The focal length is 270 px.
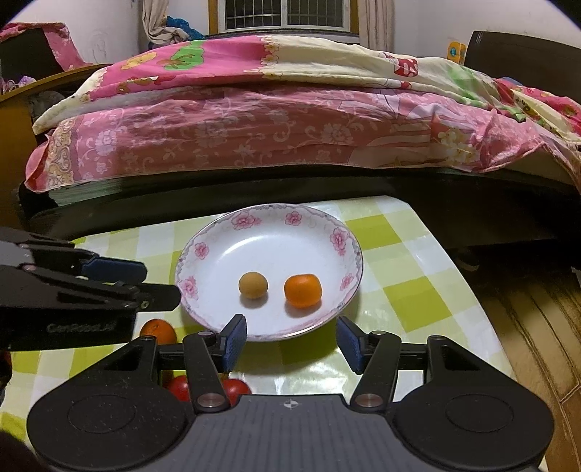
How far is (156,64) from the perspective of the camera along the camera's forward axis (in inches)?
13.20

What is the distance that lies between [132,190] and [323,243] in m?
0.28

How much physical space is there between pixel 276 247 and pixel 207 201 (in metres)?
0.13

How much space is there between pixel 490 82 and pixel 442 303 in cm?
57.4

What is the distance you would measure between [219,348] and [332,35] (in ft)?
9.92

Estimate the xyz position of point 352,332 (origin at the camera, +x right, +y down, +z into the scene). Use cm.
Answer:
(2.5, 3.2, 10.8)

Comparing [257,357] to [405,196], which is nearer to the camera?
[257,357]

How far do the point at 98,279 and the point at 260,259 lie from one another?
17.2cm

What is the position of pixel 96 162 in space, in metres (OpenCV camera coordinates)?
(-0.292, -0.139, 0.303)

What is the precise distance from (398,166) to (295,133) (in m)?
0.16

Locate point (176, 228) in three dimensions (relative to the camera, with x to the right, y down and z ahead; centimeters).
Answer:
(-15.7, -3.7, 34.0)

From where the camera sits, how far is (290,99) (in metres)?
0.31

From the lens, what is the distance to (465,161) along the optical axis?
13.62 inches

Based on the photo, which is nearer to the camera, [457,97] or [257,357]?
[257,357]

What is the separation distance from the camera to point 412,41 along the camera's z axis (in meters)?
1.86

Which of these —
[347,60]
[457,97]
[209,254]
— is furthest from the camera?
[457,97]

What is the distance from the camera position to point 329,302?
0.773 feet

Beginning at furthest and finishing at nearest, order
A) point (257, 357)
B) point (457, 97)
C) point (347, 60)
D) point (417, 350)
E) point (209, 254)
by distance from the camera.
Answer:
point (457, 97) > point (347, 60) > point (209, 254) > point (257, 357) > point (417, 350)

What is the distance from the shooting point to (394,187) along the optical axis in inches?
14.64

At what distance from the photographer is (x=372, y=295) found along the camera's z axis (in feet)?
0.84

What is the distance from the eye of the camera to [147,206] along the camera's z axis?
344mm

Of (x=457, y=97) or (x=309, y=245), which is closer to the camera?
(x=309, y=245)

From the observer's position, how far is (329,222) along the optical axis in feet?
0.98
